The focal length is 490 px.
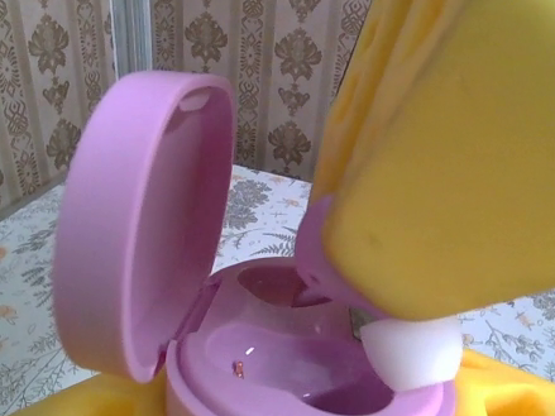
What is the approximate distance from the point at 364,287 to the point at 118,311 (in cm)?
2.6

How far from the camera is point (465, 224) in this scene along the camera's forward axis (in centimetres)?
4.6

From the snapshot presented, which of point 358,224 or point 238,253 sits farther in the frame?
point 238,253

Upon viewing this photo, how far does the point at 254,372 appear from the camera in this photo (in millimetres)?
65

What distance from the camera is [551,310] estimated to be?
1.651 feet

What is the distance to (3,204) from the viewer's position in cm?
61.2

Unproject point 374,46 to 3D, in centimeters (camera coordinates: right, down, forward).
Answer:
(1.5, -2.5, 7.6)

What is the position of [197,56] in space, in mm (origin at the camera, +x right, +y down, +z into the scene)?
(-119, -227, 731)

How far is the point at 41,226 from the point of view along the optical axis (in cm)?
56.1

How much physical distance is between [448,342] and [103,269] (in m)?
0.041

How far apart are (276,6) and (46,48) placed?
29.8 cm

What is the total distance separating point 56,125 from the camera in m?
0.664

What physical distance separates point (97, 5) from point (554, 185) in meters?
0.744

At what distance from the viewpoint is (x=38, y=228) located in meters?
0.558

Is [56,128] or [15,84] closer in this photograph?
[15,84]

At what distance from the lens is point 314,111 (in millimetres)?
709

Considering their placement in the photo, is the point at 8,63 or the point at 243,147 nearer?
the point at 8,63
